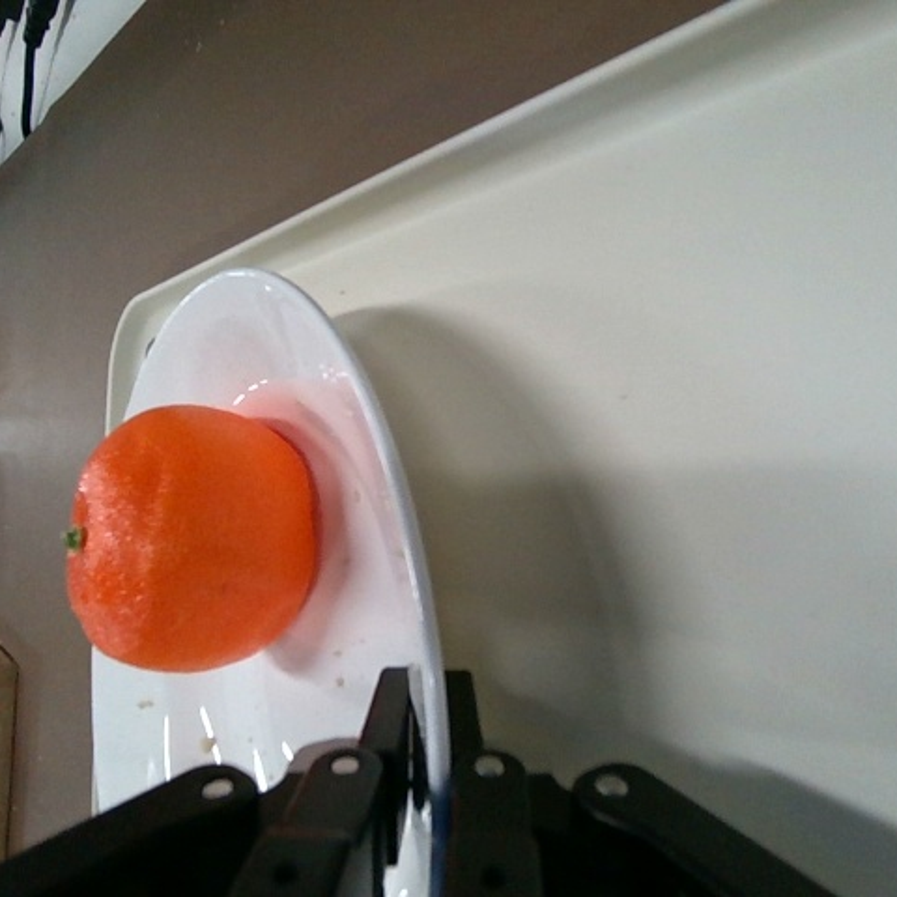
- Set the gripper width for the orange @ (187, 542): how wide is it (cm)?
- 6.8 cm
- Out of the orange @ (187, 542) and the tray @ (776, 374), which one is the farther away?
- the orange
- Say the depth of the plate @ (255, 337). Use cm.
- 21.0 cm
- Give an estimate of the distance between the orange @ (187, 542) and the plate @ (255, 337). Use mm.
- 63 mm
